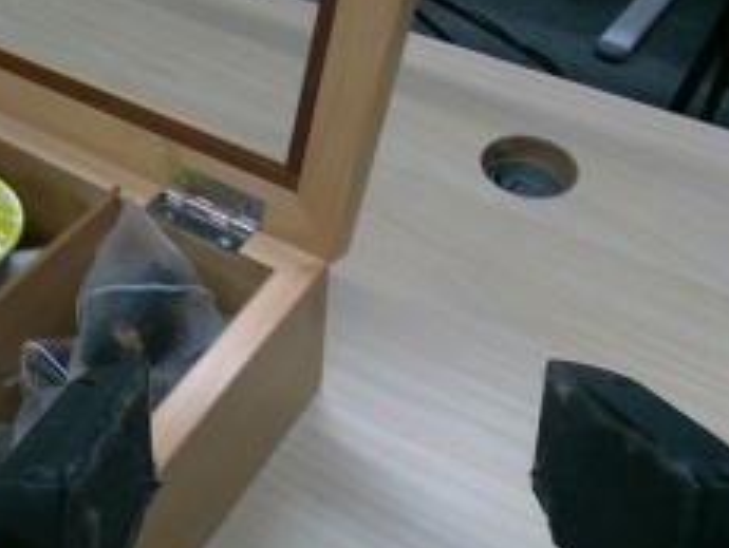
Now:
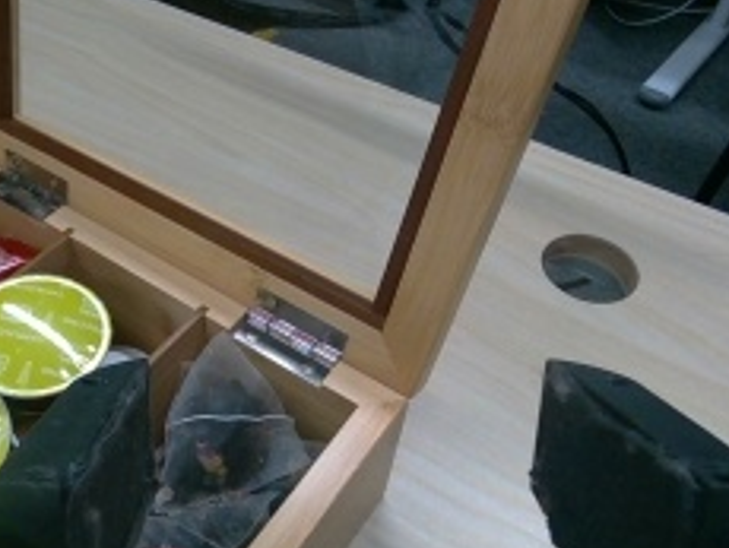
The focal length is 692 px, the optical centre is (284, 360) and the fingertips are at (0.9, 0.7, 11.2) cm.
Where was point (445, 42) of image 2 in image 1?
out of view
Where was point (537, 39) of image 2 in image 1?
out of view
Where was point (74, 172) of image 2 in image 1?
out of view
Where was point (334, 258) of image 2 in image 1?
[245, 123]
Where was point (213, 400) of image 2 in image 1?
[128, 276]
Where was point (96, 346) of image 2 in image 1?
[7, 233]
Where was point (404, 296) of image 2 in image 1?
[313, 151]
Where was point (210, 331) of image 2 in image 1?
[124, 208]
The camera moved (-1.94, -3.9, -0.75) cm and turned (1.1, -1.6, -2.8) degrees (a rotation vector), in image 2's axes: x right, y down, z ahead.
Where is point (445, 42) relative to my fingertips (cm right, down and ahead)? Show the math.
Match in image 1: out of view, so can't triangulate
Estimated depth ≈ 19.2 cm
Right of the camera = (x - centre x) * depth / focal length = (445 - 284) * 19.2 / 692 = 4.5 cm
Down from the camera = (y - centre y) * depth / focal length = (42 - 360) * 19.2 / 692 = -8.8 cm
Offset = (right, down, depth) - fingertips = (4.5, -8.8, 19.2) - (0.9, 0.7, 11.2) = (3.6, -9.5, 8.0) cm
Between the fingers? no
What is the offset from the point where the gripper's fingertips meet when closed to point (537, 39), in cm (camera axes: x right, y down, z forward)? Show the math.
Match in image 1: out of view, so can't triangulate
Estimated depth ≈ 16.7 cm
Right of the camera = (x - centre x) * depth / focal length = (537 - 284) * 16.7 / 692 = 6.1 cm
Down from the camera = (y - centre y) * depth / focal length = (39 - 360) * 16.7 / 692 = -7.7 cm
Offset = (right, down, depth) - fingertips = (6.1, -7.7, 16.7) - (0.9, 0.7, 11.2) = (5.2, -8.4, 5.5) cm
Between the fingers? no
